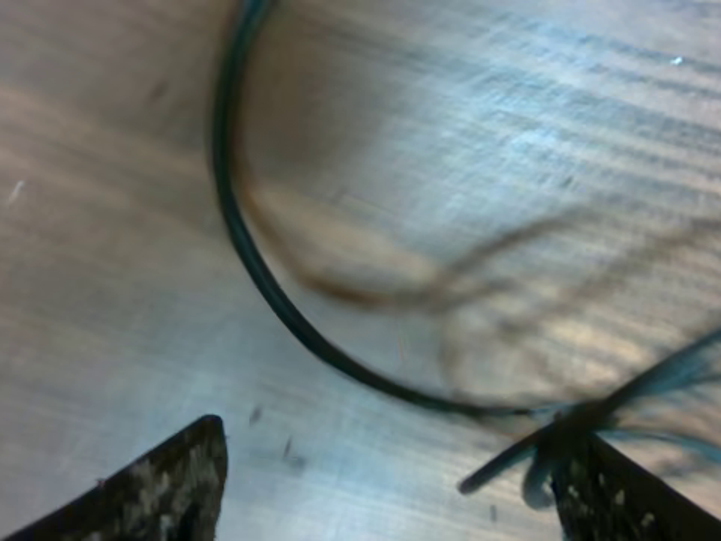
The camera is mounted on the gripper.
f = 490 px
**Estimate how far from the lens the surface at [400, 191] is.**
12.3 centimetres

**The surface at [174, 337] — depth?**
13.4 centimetres

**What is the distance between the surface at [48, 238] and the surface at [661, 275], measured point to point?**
16.2 centimetres

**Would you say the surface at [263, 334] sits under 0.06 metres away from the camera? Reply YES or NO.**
NO

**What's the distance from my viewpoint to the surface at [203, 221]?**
12.4 centimetres

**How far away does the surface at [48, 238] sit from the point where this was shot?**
12.5 centimetres

